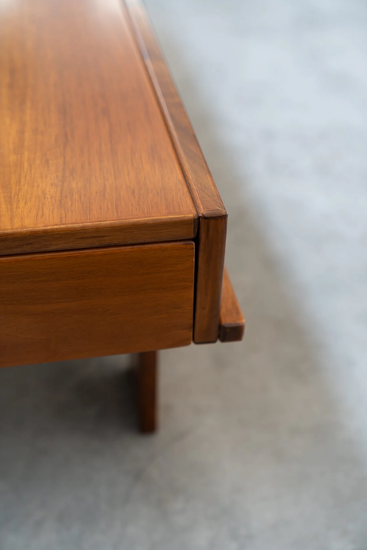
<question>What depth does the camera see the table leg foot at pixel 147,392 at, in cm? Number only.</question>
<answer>154</answer>
